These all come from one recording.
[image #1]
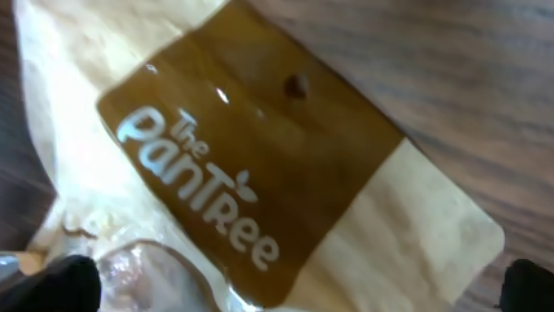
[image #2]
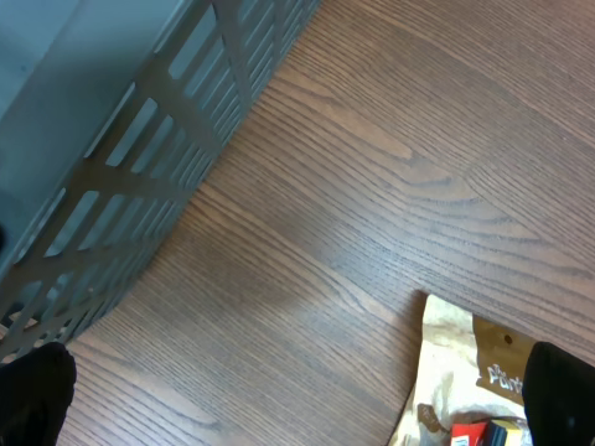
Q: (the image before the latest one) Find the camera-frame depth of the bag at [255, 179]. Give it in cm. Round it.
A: Around 12 centimetres.
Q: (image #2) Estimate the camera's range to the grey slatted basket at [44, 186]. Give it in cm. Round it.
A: Estimated at 10 centimetres.
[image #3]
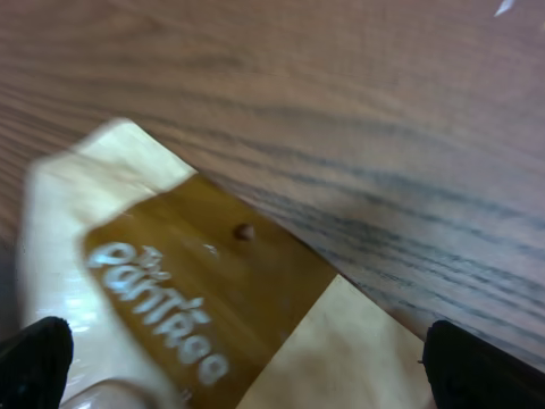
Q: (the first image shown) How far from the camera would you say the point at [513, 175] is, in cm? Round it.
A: I'd say 12 centimetres.
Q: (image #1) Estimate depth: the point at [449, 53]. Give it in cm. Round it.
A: Close to 12 centimetres.
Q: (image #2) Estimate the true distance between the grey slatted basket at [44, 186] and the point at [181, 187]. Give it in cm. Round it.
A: About 16 centimetres.
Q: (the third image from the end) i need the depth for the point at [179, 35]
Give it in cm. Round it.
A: It's 13 centimetres away.
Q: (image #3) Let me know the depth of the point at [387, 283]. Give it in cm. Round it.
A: 13 centimetres, roughly.
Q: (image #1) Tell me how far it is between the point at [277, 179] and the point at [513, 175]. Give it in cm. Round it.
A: ~7 centimetres
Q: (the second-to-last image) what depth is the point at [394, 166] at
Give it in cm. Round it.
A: 35 centimetres from the camera.
